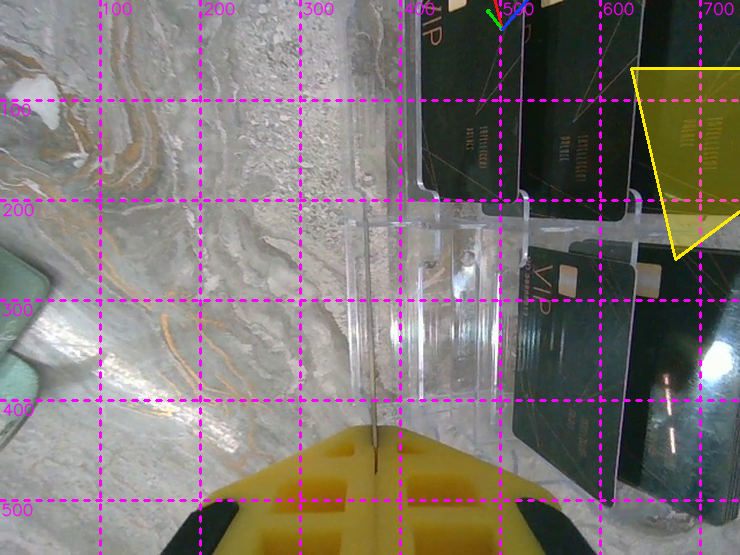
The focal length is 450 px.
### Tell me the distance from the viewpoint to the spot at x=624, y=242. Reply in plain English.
Judging by eye, the spot at x=624, y=242 is 5.8 inches from the camera.

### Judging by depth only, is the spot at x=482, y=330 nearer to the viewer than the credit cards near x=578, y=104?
Nope.

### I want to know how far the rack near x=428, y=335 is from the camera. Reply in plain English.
In camera coordinates, the rack near x=428, y=335 has a depth of 9.3 inches.

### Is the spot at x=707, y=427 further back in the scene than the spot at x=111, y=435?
Nope.

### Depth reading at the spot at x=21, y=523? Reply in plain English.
The distance between the lens and the spot at x=21, y=523 is 8.9 inches.

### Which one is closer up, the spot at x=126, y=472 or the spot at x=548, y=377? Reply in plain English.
Of the spot at x=548, y=377 and the spot at x=126, y=472, the one nearer the lens is the spot at x=548, y=377.

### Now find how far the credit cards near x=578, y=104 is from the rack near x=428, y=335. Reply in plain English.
Measured point to point, the rack near x=428, y=335 and the credit cards near x=578, y=104 are 5.3 inches apart.

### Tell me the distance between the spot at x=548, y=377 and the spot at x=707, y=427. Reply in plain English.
A string stretched from the spot at x=548, y=377 to the spot at x=707, y=427 would measure 2.1 inches.

